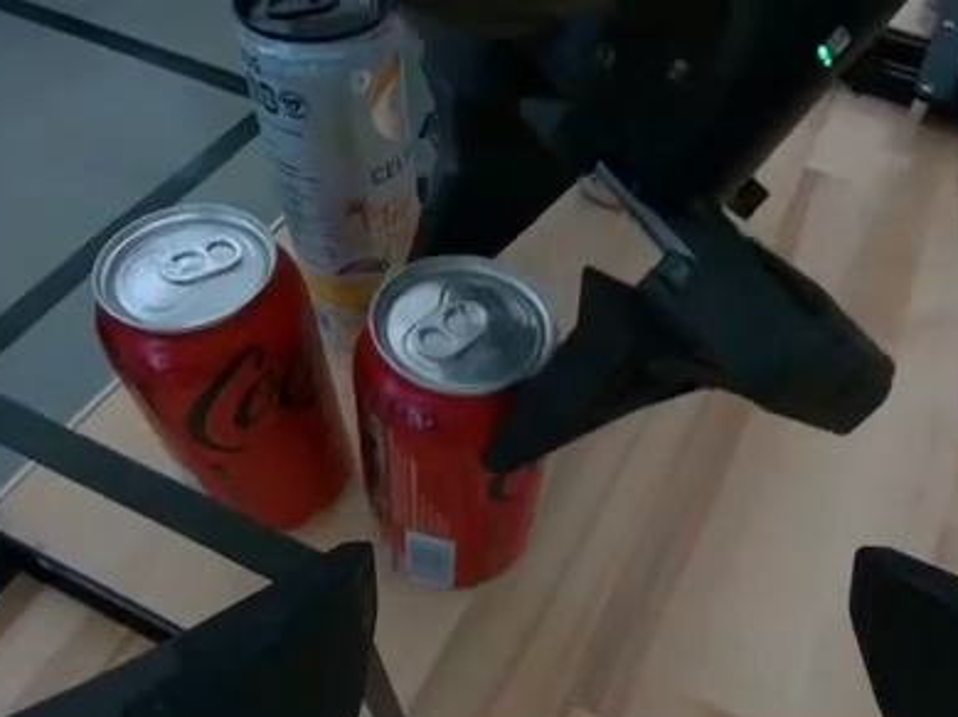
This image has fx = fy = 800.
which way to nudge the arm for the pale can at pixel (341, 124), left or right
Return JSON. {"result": "left"}
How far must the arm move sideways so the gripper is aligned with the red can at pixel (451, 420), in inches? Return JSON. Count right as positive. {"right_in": -1.6}
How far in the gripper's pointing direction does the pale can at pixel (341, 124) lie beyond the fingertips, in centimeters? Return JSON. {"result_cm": 20.8}
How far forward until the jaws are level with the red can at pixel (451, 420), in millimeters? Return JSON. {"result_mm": 115}
